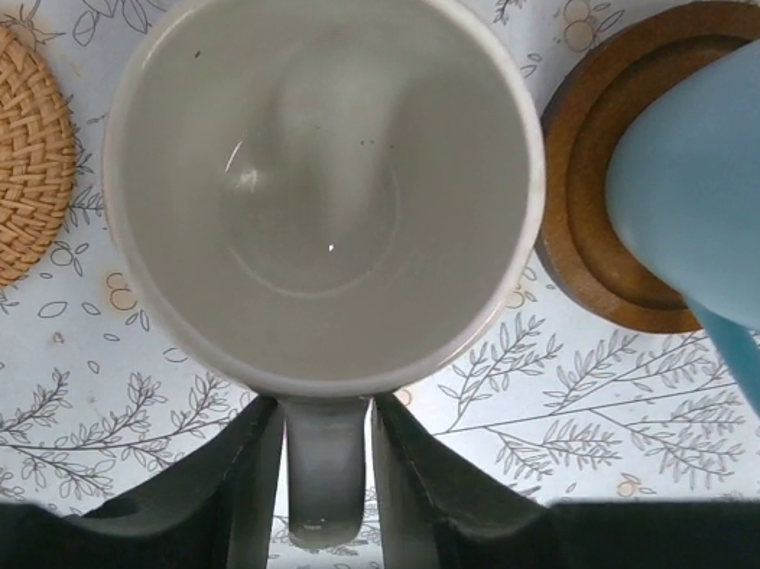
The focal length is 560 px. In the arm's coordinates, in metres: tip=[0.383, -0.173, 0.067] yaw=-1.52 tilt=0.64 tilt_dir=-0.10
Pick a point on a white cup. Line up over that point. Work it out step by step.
White cup: at (324, 156)
Spot straight below the gripper: (324, 401)
Offset right in the picture ≈ 0.001 m
Offset up in the picture ≈ 0.063 m
Picture right, in the arm's axes = (cos(yaw), sin(yaw)) = (cos(-1.52), sin(-1.52)) = (0.051, -0.999)
Picture up, in the arm's axes = (-sin(yaw), cos(yaw)) = (0.999, 0.051)
Move = offset right × picture right + offset up × picture up = 0.001 × (0.051, -0.999) + 0.063 × (0.999, 0.051) = (0.063, 0.002) m
Target = tip + move = (0.383, -0.173) + (0.063, 0.002) = (0.446, -0.171) m
Distance to move = √(0.063² + 0.002²) = 0.063 m
Already lined up (within 0.02 m)? 0.063 ≥ 0.02, so no
